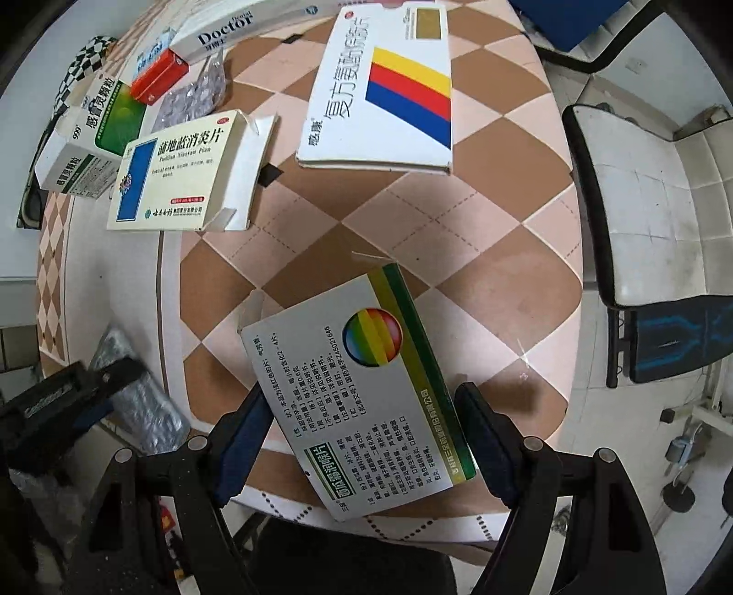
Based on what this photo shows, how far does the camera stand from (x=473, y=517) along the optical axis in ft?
0.397

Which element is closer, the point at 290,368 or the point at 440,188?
the point at 290,368

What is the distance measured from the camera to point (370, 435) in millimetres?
89

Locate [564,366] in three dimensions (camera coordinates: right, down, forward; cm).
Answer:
(9.8, 2.7, 11.1)

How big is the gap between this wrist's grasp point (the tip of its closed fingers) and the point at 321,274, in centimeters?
5.7

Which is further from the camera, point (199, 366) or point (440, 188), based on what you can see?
point (199, 366)

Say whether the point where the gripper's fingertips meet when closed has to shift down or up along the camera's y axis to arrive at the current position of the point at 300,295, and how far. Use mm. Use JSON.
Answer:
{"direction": "up", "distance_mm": 43}

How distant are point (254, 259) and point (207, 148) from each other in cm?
7.6

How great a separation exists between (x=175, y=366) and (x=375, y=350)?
13.8 cm

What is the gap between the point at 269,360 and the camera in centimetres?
9.2

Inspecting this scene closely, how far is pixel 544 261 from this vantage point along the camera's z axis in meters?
0.110

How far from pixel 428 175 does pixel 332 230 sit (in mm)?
51

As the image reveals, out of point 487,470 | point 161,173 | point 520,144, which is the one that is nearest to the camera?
point 487,470

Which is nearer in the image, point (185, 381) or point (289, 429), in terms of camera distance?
point (289, 429)

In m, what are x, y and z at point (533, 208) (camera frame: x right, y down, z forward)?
(0.080, -0.048, 0.109)

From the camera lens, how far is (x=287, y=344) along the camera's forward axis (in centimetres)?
9.2

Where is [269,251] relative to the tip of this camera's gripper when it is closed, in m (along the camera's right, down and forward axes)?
(-0.048, -0.066, 0.004)

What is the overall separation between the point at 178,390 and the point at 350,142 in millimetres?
176

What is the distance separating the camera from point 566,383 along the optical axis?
0.365 feet

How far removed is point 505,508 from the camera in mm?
117

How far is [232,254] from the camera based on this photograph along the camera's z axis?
0.136m

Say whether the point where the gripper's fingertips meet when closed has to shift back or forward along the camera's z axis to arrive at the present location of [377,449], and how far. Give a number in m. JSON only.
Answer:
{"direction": "back", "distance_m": 0.040}

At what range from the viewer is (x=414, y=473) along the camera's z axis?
3.49 inches

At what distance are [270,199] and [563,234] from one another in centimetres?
14.7

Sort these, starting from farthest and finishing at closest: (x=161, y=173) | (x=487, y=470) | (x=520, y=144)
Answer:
(x=161, y=173), (x=520, y=144), (x=487, y=470)

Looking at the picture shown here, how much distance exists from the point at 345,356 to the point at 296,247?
0.066 meters

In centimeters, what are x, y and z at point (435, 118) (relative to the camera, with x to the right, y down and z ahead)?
(3.4, -9.2, 10.9)
